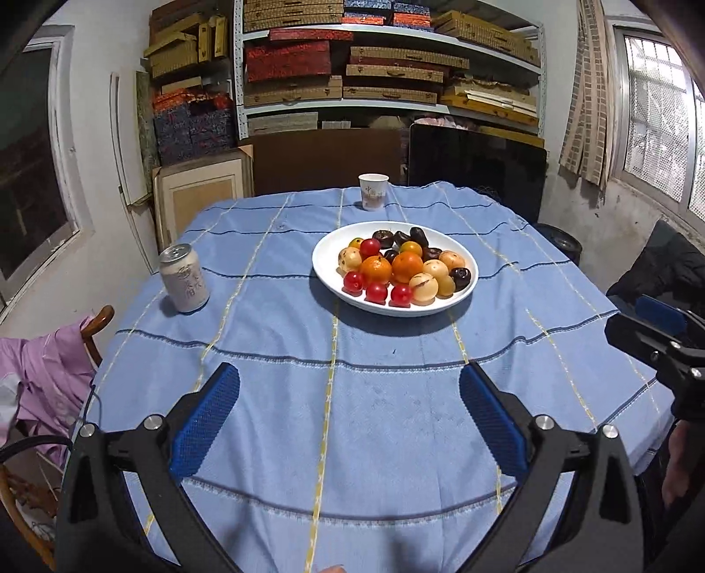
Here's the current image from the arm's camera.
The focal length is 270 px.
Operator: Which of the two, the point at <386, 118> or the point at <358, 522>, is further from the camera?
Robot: the point at <386, 118>
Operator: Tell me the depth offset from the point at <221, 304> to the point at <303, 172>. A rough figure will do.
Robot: 3 ft
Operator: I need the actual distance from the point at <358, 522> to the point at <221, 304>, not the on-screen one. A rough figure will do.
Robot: 1 ft
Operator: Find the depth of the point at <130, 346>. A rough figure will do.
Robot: 1 ft
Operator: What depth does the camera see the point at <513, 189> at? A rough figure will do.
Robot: 5 ft
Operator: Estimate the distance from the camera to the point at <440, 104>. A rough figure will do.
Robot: 4 ft
